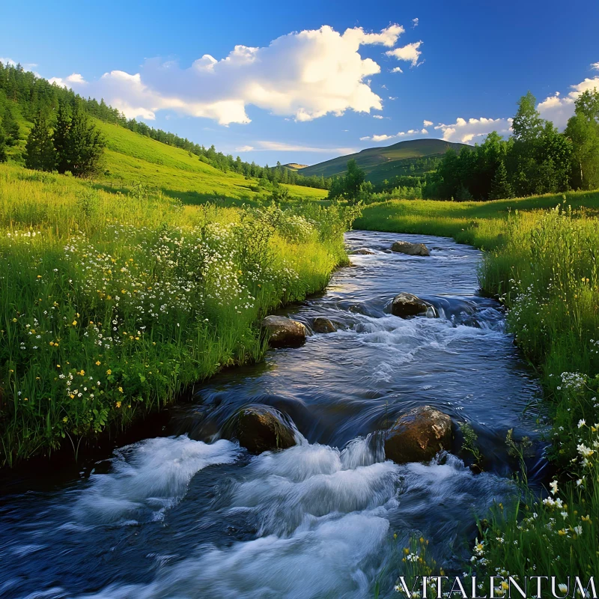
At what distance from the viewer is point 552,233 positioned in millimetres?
9742

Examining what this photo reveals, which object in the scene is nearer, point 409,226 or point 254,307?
point 254,307

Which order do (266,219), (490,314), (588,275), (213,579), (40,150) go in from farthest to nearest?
1. (40,150)
2. (266,219)
3. (490,314)
4. (588,275)
5. (213,579)

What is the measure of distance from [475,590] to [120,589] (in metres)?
2.72

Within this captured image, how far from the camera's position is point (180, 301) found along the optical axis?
8.05 meters

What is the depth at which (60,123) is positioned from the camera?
2672 inches

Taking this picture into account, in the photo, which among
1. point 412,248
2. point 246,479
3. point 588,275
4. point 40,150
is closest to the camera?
point 246,479

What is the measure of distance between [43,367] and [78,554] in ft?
8.31

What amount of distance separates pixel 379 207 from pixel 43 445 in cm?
4426

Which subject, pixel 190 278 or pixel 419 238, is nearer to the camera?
pixel 190 278

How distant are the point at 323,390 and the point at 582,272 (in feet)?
18.3

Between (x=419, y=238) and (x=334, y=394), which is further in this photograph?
(x=419, y=238)

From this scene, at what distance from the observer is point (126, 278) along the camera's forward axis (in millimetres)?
7695

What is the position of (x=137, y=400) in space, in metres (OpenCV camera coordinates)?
(-2.23, 1.39, 6.11)

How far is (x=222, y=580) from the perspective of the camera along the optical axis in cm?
372

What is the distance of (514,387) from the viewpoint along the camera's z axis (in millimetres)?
7043

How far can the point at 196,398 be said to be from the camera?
6.78 m

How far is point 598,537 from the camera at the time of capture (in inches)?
107

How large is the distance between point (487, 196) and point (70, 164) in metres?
64.6

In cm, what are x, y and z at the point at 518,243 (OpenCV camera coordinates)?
(674, -172, 1366)

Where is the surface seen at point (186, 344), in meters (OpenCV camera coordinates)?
(-1.88, 0.74, 7.41)

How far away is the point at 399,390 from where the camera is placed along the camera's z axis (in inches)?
275

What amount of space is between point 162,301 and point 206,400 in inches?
82.3
